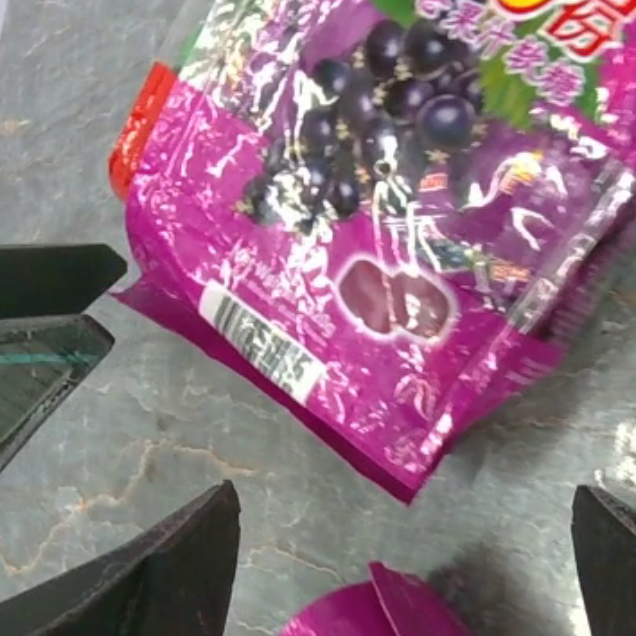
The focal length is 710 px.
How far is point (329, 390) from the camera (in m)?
0.215
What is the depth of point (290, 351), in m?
0.218
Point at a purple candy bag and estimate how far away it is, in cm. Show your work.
Pixel: (388, 166)
Edges: (207, 16), (587, 252)
Apparent size = √((587 - 207)² + (252 - 16)²) = 447 px
Actual size ≈ 12.8 cm
Distance from the camera = focal length × actual size / apparent size = 710 × 12.8 / 447 = 20.3 cm
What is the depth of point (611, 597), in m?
0.122
